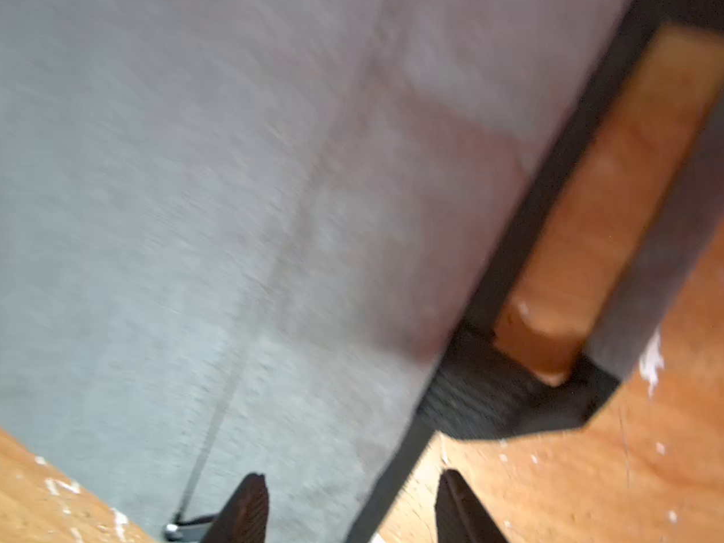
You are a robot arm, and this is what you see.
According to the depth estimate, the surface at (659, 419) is 157 mm from the camera.
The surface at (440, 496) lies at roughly 94 mm from the camera.
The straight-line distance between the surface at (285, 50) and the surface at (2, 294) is 144 mm.
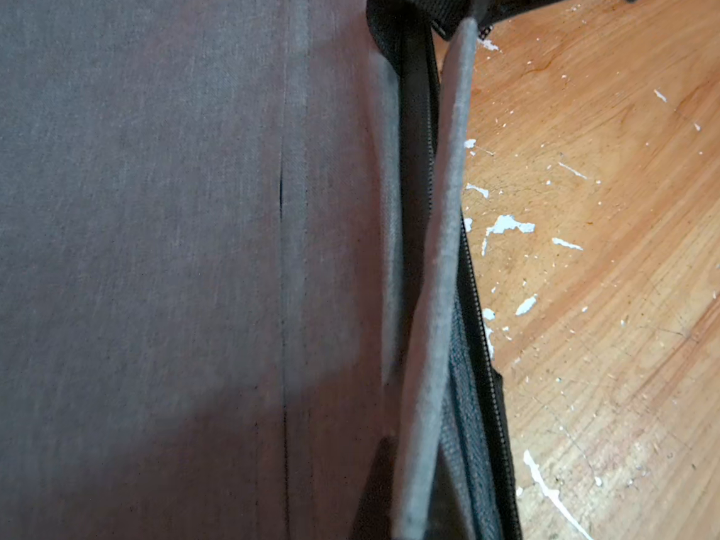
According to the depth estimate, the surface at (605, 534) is 206 mm from the camera.
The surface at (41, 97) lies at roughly 206 mm from the camera.
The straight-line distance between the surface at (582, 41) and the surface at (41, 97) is 352 mm.
